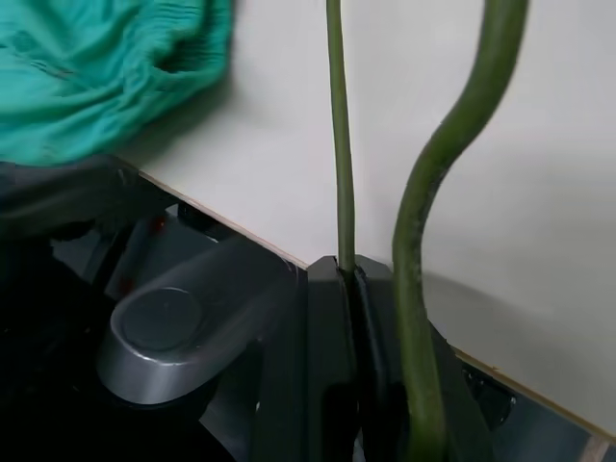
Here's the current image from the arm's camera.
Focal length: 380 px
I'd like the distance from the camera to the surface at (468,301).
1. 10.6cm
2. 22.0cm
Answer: 1. 10.6cm
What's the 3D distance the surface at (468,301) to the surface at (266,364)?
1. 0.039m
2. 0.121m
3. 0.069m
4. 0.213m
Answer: 3. 0.069m
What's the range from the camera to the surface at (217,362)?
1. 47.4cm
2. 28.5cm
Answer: 2. 28.5cm
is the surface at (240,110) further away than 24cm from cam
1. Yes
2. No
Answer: 2. No
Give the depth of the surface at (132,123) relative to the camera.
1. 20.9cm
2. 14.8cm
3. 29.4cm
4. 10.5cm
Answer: 2. 14.8cm
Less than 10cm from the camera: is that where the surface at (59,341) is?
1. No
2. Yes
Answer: 1. No
